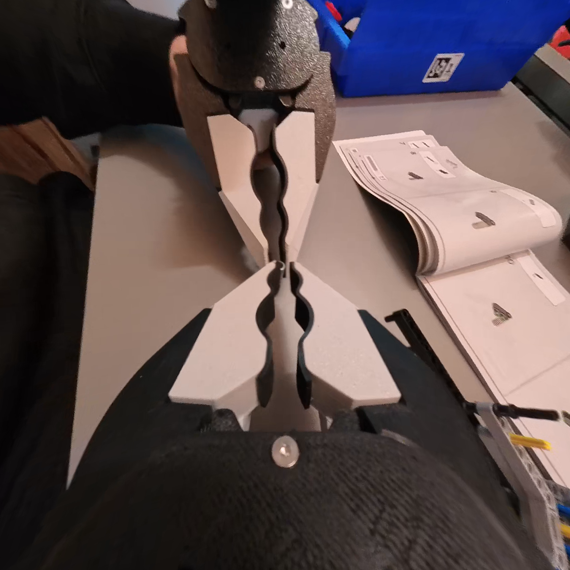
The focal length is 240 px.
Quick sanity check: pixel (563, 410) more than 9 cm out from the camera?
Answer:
yes
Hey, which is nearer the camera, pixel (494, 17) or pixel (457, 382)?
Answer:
pixel (457, 382)
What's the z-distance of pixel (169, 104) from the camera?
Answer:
20.6 cm
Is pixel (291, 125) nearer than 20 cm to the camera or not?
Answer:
yes
